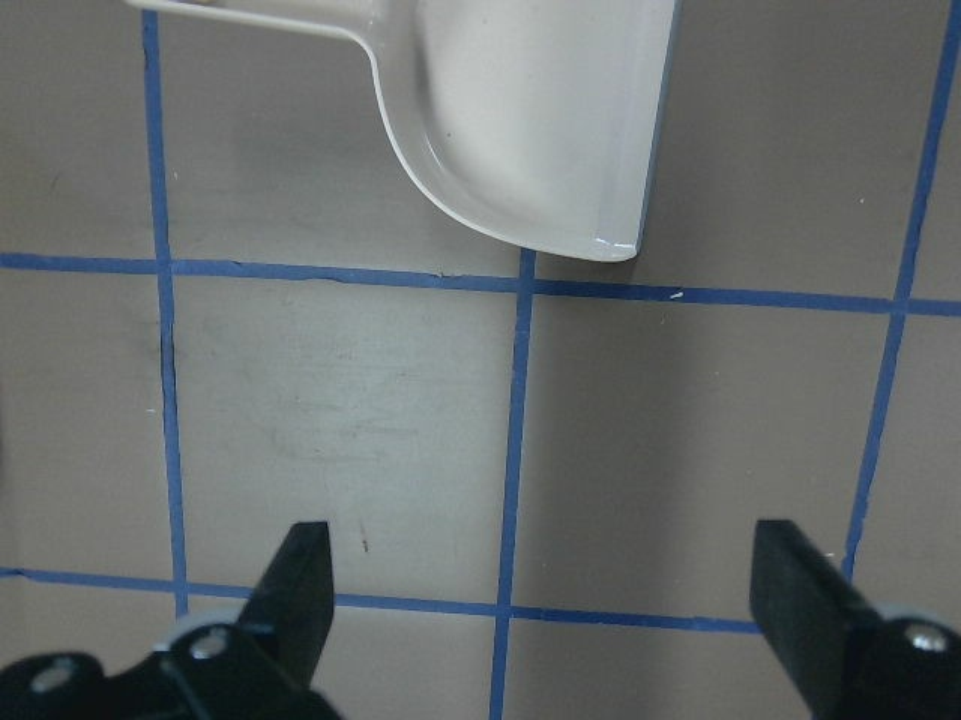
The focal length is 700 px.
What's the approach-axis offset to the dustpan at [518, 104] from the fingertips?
That'd be 0.302m.

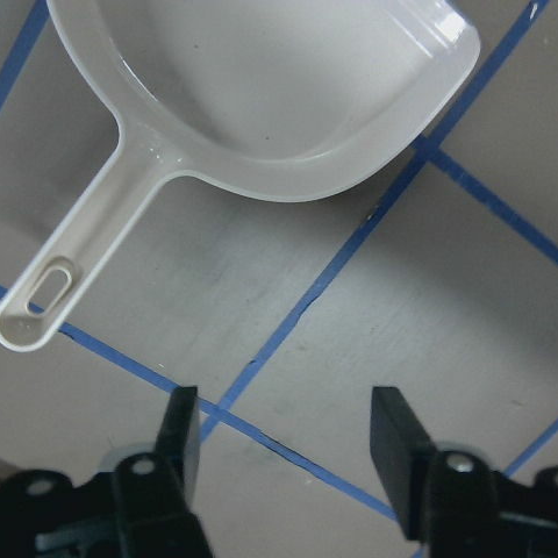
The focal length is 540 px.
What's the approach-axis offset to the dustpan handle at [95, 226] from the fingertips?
That'd be 0.146m.

